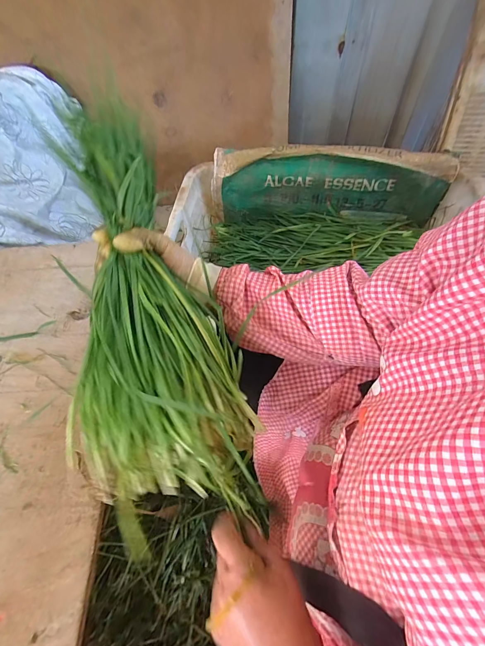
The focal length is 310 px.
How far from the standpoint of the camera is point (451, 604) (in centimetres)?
14.1

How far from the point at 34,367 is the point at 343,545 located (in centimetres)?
48.9

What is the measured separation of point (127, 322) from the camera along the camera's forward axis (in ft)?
1.000

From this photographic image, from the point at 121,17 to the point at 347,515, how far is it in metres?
1.166

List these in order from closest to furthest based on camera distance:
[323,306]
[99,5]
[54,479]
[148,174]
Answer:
[323,306], [148,174], [54,479], [99,5]

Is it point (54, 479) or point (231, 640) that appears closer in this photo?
point (231, 640)

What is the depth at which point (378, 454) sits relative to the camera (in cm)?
20.5

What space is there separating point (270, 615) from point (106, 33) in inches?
47.86

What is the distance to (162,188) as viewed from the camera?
1.202 meters

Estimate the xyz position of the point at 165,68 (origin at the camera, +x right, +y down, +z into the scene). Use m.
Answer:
(-0.221, -0.733, 0.895)

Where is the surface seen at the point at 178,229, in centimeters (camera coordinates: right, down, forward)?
(-14.6, -21.1, 70.3)

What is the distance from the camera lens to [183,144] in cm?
109.6

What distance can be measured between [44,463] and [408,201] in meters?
0.893

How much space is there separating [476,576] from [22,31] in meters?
1.294

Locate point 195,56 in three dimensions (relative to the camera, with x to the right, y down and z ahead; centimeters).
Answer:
(-13.3, -75.8, 88.4)

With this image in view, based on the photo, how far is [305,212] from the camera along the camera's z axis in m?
0.838

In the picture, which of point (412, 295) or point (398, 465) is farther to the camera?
point (412, 295)

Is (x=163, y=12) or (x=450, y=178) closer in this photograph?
(x=450, y=178)

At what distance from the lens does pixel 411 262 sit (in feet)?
0.925

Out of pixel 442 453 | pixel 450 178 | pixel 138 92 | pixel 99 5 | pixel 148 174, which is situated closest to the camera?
pixel 442 453

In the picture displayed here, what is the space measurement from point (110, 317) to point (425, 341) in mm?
275

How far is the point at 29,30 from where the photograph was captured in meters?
0.809

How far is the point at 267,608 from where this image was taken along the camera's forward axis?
0.229 meters
